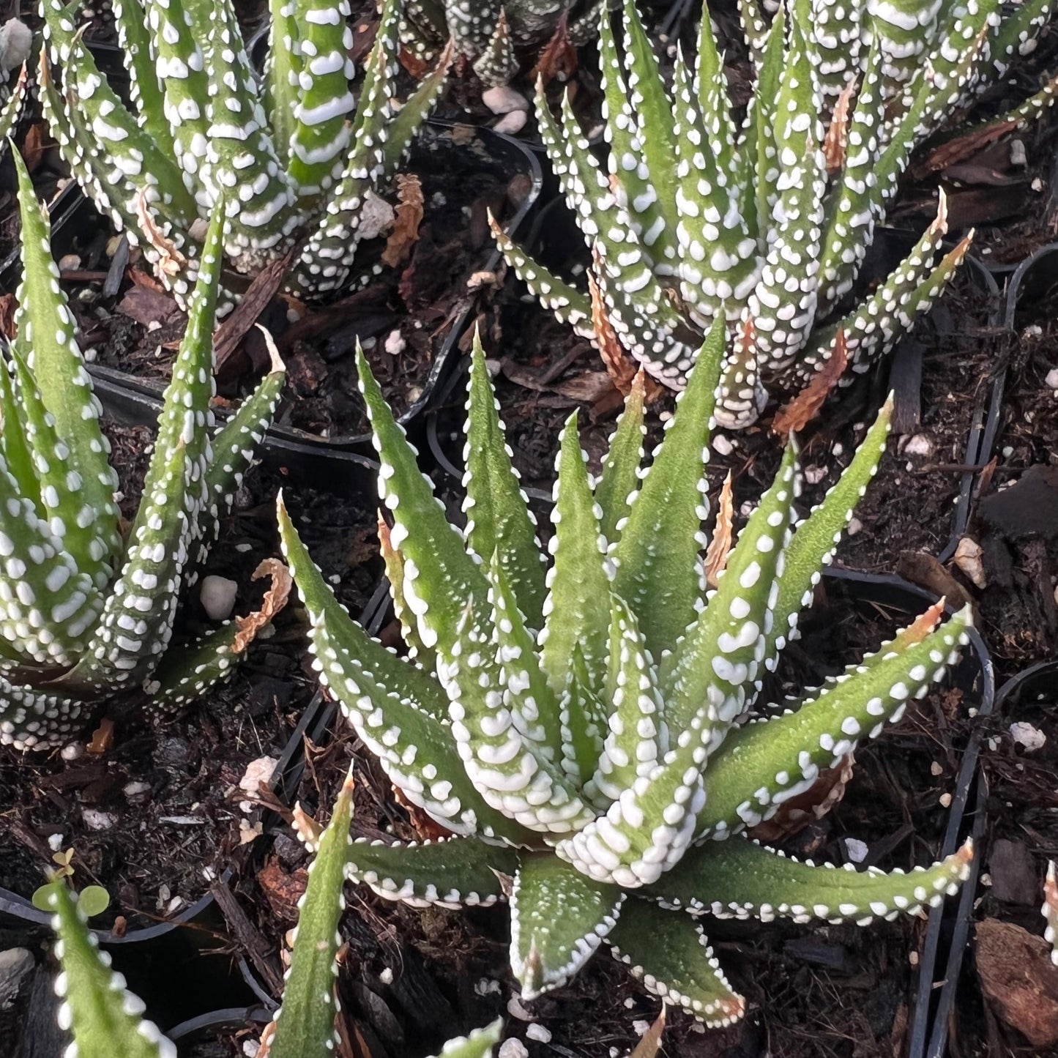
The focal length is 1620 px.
The cluster of succulents @ 611,698 sits 0.203 metres from the camera.
The camera is separated from the pointed succulent leaf @ 161,504 by 0.227 metres.
The distance from the spot at 974,377 to the cluster of succulents @ 611,698 is 0.116 metres.
